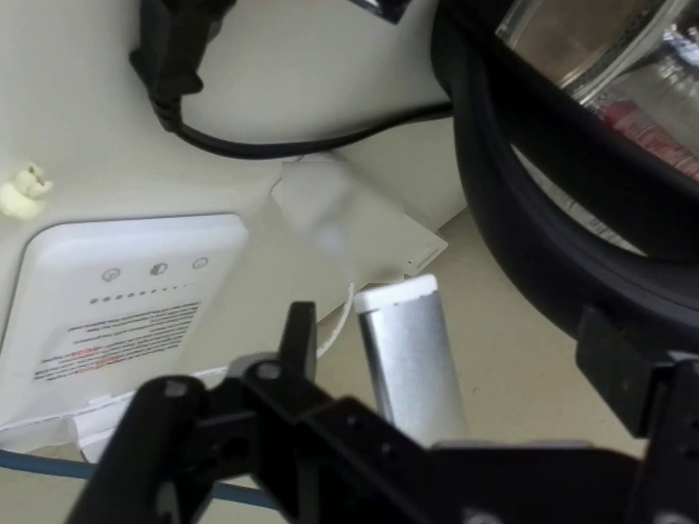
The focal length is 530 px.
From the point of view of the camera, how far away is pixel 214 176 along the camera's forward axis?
0.260m

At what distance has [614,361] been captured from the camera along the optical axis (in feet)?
0.460

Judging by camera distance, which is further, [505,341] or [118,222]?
[505,341]

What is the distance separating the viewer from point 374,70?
0.265m

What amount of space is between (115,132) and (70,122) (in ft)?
0.057

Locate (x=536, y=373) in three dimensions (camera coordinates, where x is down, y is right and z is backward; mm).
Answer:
(93, 155, -443)

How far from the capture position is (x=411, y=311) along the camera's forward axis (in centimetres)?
15.5

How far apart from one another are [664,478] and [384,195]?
0.269 m

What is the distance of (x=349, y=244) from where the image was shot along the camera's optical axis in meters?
0.325

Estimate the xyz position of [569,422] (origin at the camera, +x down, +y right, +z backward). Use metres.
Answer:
(0.128, 0.175, -0.428)

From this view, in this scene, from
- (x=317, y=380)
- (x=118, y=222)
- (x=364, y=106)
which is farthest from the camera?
(x=317, y=380)

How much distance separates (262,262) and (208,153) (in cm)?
11.7

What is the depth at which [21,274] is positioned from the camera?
23.0 centimetres

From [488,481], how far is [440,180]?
347mm

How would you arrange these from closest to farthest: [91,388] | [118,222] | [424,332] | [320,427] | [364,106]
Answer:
[320,427] < [424,332] < [118,222] < [364,106] < [91,388]

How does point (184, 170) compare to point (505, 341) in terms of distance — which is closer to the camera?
point (184, 170)

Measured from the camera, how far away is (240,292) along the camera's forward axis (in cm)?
36.5

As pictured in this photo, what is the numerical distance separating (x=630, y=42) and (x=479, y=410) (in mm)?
292

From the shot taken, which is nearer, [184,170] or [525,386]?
[184,170]

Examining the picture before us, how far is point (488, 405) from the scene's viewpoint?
445mm

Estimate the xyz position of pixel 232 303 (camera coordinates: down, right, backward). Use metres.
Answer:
(0.029, -0.081, -0.371)

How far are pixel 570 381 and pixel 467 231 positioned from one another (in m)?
0.154

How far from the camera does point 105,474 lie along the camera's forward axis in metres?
0.086
